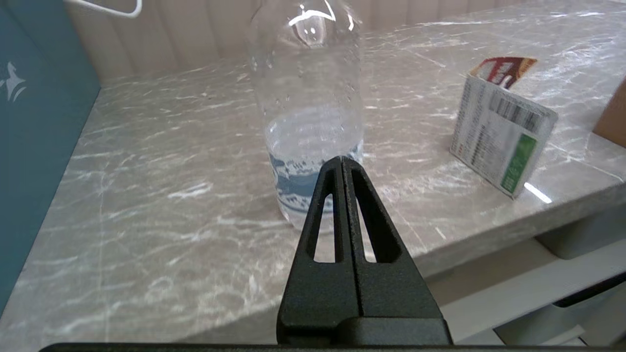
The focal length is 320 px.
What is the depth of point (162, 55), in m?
0.540
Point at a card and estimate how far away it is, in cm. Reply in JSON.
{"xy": [503, 132], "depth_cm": 25.3}
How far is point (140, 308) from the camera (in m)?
0.216
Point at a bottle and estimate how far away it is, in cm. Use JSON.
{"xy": [308, 98], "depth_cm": 17.5}
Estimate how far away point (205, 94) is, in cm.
49.7
